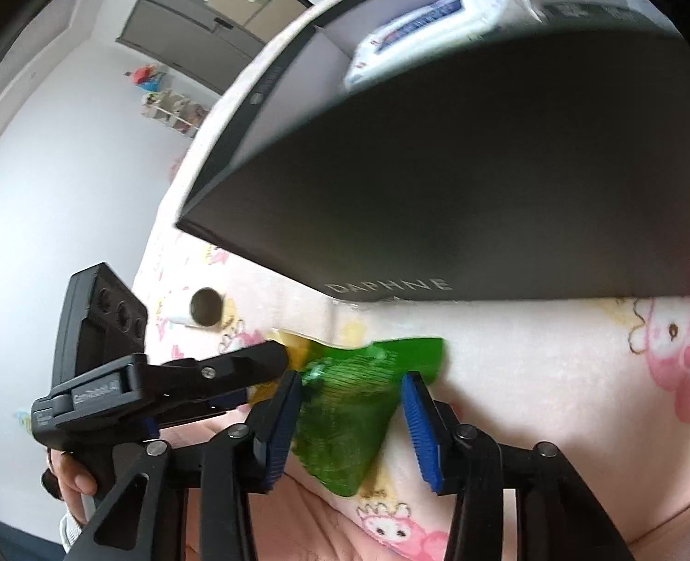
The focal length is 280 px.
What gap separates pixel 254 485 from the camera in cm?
5.9

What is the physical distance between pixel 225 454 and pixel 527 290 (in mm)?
126

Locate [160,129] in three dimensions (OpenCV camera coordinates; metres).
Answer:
(-1.675, -1.416, 1.919)

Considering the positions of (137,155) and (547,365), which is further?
(137,155)

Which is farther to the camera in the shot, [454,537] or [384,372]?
[384,372]

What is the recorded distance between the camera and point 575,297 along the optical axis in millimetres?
94

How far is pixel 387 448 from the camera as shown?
0.133 meters

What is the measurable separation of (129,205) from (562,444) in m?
2.591

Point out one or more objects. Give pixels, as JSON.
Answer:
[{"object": "wipes pack", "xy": [427, 29]}]

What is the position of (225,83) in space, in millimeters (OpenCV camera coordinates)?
(-1225, -2056, 2228)

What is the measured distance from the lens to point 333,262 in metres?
0.128

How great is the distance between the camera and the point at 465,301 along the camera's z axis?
0.430ft

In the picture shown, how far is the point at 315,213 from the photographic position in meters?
0.093

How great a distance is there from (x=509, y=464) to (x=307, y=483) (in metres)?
0.163

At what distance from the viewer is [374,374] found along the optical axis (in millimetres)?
122

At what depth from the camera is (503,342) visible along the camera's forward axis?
11.3 cm

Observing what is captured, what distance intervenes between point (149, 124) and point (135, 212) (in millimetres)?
864

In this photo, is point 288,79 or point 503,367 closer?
point 503,367
